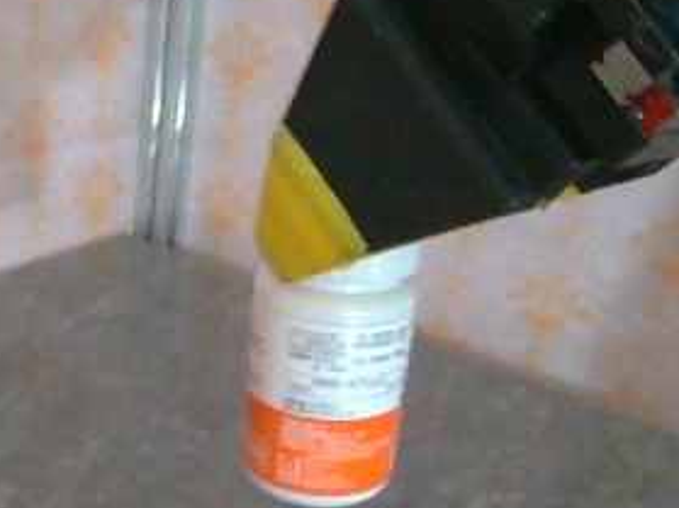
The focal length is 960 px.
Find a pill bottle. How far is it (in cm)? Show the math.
Pixel: (329, 394)
Edge pixels: (249, 371), (405, 378)
Span in the image = √((405 - 249)² + (378 - 371)²) = 156 px
Physical span ≈ 4.2 cm
Depth = focal length × physical span / span in the image = 960 × 4.2 / 156 = 25.8 cm
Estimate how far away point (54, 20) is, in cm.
69.0
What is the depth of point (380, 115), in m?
0.199
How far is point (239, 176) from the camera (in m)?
0.798
